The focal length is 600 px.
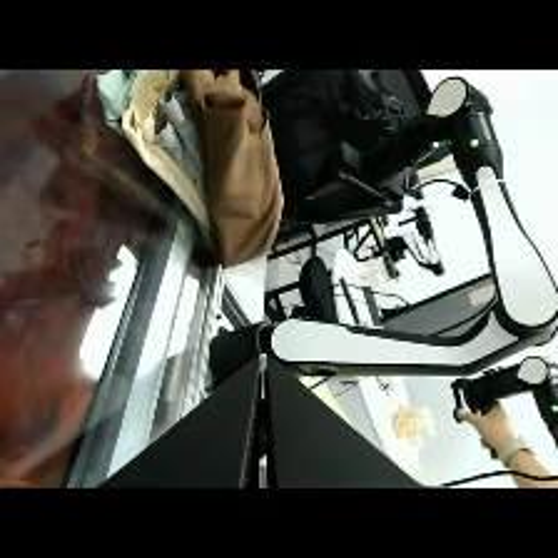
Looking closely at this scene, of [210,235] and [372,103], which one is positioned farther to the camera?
[372,103]

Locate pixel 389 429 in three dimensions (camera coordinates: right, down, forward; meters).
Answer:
(0.393, 0.428, 1.814)

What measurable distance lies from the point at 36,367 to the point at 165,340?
0.738 ft

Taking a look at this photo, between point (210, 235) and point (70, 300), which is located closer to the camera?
point (70, 300)

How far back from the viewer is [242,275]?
104.6 cm

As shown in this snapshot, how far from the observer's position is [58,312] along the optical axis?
0.562 meters

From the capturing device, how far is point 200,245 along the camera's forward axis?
3.000ft

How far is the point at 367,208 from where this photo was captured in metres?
1.685

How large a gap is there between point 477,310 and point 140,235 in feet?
3.976

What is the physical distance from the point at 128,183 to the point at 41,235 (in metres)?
0.215

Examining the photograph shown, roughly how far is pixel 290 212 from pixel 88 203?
1.186 m

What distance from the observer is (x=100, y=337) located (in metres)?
0.613

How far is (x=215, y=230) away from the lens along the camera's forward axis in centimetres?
89.5

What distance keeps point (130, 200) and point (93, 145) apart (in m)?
0.083

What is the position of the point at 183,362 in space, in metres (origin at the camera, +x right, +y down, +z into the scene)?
(-0.096, 0.092, 0.748)

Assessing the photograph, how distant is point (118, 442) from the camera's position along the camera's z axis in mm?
582

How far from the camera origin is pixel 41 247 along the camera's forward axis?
1.855 feet

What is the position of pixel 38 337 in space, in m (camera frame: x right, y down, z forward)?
(-0.195, 0.043, 0.527)

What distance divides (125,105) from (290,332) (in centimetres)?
35.6

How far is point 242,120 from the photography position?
776 millimetres

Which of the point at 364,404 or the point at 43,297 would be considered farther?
the point at 364,404

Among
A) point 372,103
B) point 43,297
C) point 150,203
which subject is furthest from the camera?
point 372,103

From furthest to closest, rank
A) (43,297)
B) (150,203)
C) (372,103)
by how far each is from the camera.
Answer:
(372,103), (150,203), (43,297)
